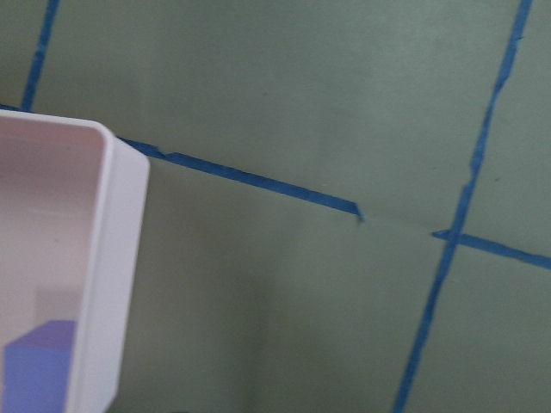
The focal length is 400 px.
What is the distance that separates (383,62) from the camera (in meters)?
0.350

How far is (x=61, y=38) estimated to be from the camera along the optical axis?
0.355m

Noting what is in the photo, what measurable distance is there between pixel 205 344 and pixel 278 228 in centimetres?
12.3

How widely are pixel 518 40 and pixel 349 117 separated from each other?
0.162m

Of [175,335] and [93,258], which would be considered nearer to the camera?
[93,258]

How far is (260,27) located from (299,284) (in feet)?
0.754

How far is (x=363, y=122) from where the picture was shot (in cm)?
35.1

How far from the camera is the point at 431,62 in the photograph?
0.349m

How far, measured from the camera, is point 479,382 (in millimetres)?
351

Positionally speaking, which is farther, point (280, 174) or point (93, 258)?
point (280, 174)

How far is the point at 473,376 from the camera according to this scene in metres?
0.351

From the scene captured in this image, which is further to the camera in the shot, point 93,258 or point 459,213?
point 459,213

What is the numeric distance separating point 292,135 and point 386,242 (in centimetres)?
12.6

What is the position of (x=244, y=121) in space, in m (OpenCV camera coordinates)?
(-0.028, -0.074, 0.353)

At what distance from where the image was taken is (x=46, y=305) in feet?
1.170

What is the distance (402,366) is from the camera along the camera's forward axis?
35.3 centimetres

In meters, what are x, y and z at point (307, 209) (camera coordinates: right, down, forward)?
(0.028, 0.004, 0.353)

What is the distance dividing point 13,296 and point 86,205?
107 mm

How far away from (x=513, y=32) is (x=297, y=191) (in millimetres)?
235

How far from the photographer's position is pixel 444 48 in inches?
13.71

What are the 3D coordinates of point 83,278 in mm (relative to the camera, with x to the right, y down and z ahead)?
(-173, 65, 356)
